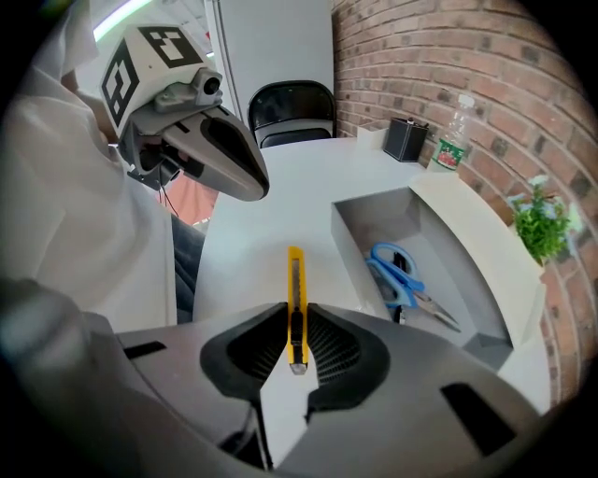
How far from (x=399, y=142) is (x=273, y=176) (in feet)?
1.190

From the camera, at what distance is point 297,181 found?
29.5 centimetres

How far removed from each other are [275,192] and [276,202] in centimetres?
3.1

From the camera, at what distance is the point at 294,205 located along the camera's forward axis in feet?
0.804

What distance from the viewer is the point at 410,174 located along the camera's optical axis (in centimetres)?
30.1

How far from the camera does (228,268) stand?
180 mm

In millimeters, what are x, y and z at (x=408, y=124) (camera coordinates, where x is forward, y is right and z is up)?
(255, 282, 286)

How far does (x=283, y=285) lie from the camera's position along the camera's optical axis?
16.0 cm

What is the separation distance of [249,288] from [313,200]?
17.8 cm

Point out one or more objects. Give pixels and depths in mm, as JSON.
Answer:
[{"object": "thin knife", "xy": [295, 275], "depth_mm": 120}, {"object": "box", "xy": [360, 233], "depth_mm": 185}]

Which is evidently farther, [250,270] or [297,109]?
[297,109]

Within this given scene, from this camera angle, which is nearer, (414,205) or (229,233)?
(414,205)

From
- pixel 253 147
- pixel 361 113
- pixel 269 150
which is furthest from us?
pixel 361 113

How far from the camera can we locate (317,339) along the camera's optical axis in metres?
0.092

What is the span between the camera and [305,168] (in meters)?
0.333

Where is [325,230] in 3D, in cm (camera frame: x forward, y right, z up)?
(20.5, 3.8, 0.7)

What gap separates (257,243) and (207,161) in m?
0.134

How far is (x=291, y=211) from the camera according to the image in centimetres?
23.7
